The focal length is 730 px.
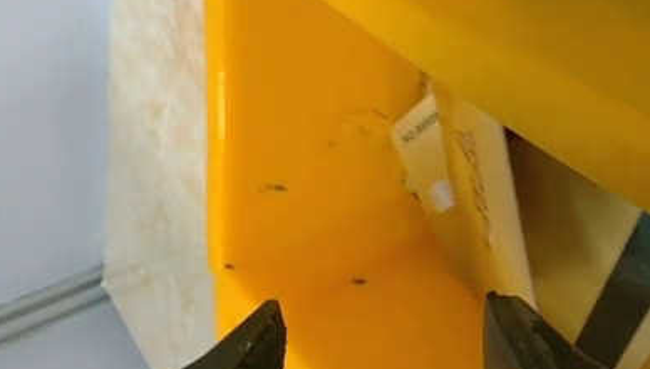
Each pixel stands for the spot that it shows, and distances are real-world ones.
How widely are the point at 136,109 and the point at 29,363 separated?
38.9 cm

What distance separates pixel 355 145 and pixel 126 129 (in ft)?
1.079

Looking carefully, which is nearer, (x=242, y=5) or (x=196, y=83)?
(x=242, y=5)

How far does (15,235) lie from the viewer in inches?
26.07

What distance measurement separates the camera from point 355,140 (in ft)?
0.723

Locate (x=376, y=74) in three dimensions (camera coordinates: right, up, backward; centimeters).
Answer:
(1.5, 3.1, -21.1)

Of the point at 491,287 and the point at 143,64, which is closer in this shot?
the point at 491,287

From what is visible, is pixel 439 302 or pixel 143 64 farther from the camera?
pixel 143 64

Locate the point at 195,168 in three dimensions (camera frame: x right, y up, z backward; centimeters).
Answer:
(-7.5, 0.9, -43.7)

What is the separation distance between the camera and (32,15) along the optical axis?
1.564 feet

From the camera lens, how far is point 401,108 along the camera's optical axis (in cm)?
22.4

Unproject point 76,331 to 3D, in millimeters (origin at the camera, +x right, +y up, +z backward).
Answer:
(-258, -154, -775)

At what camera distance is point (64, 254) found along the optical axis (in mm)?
731

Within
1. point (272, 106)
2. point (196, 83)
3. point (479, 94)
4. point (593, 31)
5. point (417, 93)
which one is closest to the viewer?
point (479, 94)

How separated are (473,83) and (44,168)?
554 millimetres

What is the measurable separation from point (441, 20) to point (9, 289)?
70.2 centimetres

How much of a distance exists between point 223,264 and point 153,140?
0.914 feet

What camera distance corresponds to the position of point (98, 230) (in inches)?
28.70

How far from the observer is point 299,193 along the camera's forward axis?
21.9 centimetres

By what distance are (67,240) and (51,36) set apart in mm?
272

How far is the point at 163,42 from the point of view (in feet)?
1.347

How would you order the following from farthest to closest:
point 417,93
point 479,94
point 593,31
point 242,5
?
point 417,93
point 242,5
point 593,31
point 479,94

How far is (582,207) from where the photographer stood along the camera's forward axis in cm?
17.8
